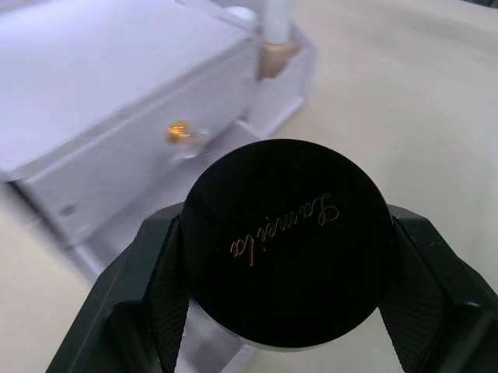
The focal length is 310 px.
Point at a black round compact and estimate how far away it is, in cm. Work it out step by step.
Position in the image: (289, 236)
Edge pixels: (184, 255), (394, 231)
Apparent size = √((394 − 184)² + (255 − 231)²) = 211 px
True size ≈ 5.0 cm
Depth = focal length × true size / apparent size = 310 × 5.0 / 211 = 7.3 cm
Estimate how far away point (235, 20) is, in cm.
19.3
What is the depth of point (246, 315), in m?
0.068
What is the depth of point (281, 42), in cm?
27.9
